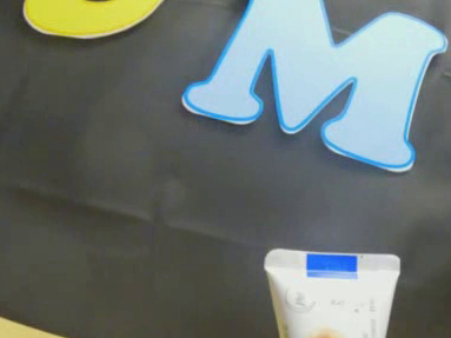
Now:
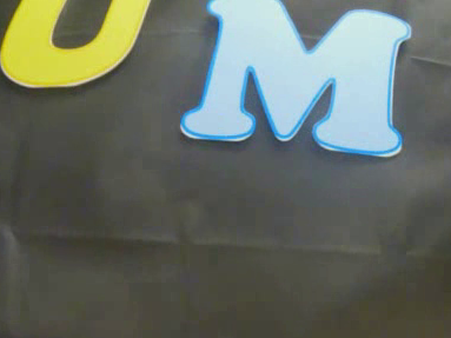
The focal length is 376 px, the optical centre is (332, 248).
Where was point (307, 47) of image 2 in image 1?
[335, 41]
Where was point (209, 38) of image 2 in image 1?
[235, 13]
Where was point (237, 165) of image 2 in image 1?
[233, 150]
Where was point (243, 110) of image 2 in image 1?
[252, 92]
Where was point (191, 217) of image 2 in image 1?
[171, 197]
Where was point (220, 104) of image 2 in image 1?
[230, 82]
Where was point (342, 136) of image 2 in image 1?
[351, 140]
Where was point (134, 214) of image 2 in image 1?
[112, 184]
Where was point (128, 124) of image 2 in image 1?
[131, 87]
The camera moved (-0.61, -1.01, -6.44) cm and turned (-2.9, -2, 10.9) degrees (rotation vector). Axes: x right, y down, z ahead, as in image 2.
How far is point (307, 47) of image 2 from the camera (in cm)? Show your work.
Same point in image 1: (335, 41)
Lens distortion: too large to triangulate
Depth: about 63.3 cm
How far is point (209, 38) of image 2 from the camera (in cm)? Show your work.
Same point in image 1: (235, 13)
Lens distortion: too large to triangulate
Depth: about 57.5 cm
